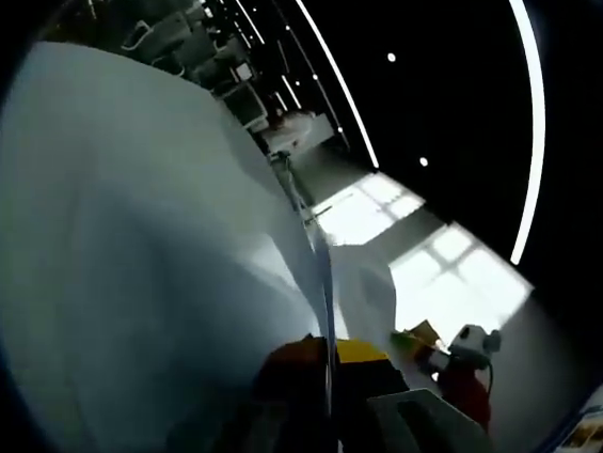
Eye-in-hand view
Q1. Is the papers seen at (143, 276) or is point (176, 229) the farther one from the camera?
A1. point (176, 229)

Q2. How far is point (177, 314) from where the picture was taken in inches? Digits only.
A2. 4.3

Q3. Let me check the distance from the papers seen at (143, 276) to point (176, 229). Use inches. Digits only.
A3. 2.4

Q4. distance from point (427, 209) to point (469, 277) in inches? Digits only.
A4. 58.3

